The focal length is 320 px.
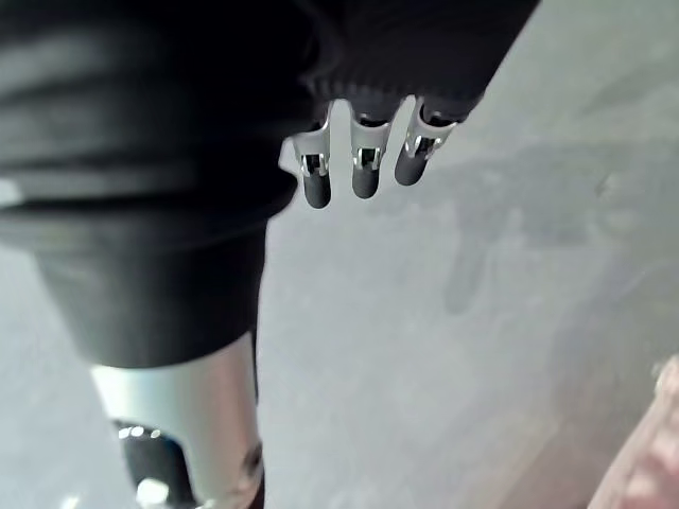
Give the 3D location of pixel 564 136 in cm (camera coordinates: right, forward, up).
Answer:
(24.5, 33.6, 13.5)

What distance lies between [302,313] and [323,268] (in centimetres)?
3.9

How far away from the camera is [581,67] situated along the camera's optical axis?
1.234 feet

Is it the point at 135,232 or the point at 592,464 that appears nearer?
the point at 135,232

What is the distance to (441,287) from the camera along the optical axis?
0.262m

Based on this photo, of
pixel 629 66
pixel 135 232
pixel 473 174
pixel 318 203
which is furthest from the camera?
pixel 629 66

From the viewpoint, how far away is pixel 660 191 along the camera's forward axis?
0.331m

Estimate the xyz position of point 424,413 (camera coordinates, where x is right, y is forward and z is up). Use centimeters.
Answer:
(6.7, 22.8, -10.4)

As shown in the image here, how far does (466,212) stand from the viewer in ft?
0.951

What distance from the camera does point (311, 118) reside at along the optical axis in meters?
0.060

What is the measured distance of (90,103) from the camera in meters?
0.038

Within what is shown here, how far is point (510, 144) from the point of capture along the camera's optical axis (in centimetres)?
32.2

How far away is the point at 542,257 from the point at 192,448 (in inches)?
12.31

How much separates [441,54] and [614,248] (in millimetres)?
339

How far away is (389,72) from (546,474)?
11.15 inches

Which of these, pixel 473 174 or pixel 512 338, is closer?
pixel 512 338

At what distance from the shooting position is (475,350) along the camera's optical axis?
0.817ft

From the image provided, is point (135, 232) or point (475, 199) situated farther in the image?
point (475, 199)

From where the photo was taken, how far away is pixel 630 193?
0.324 metres

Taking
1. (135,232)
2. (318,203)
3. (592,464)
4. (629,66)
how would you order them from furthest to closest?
(629,66) > (592,464) > (318,203) > (135,232)

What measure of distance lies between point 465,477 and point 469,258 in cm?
16.3

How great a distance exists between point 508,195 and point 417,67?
28.0 centimetres

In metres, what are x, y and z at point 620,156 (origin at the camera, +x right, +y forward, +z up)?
(0.307, 0.338, 0.116)
